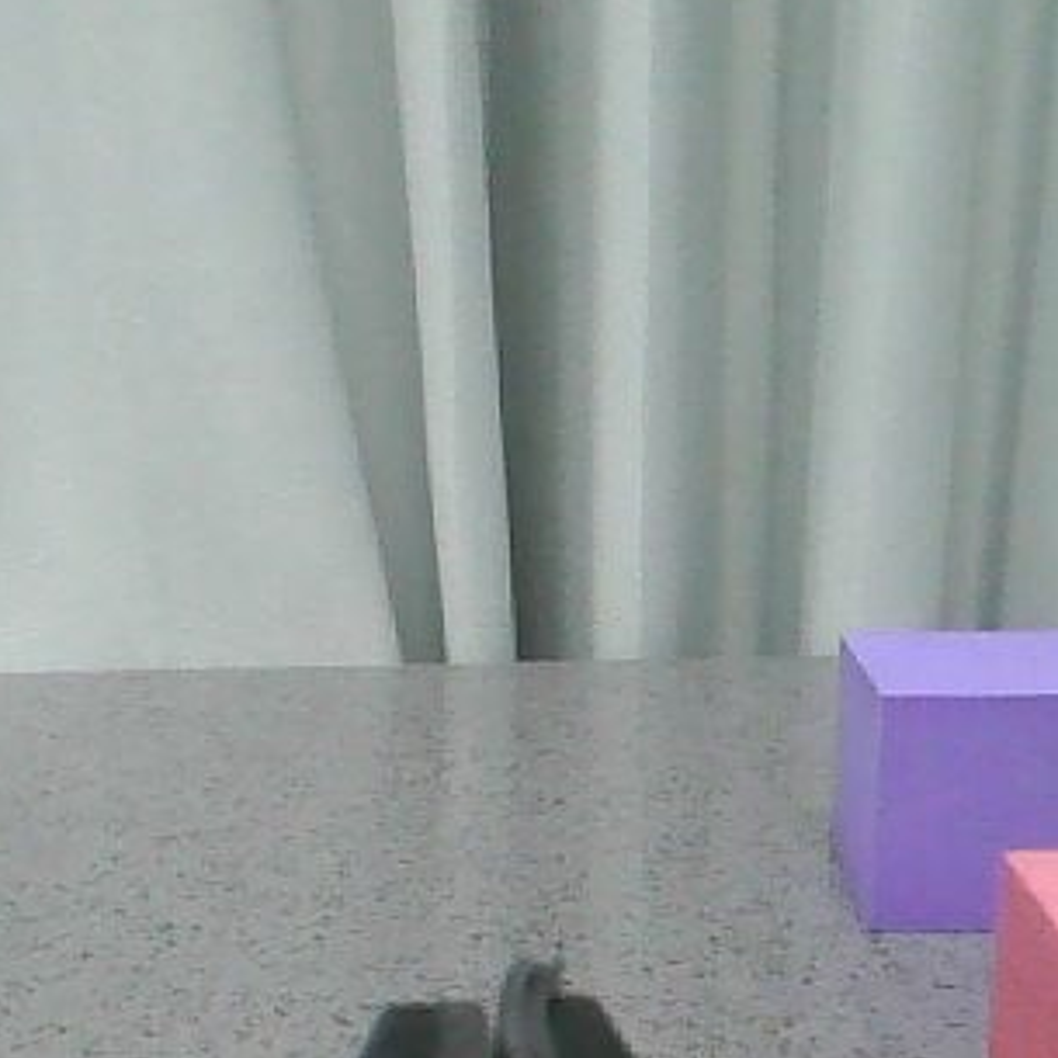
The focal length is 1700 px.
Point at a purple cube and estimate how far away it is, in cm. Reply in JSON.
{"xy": [986, 744], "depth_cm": 39.6}
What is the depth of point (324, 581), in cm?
65.1
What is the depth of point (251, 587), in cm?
65.2
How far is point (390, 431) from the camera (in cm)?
66.2
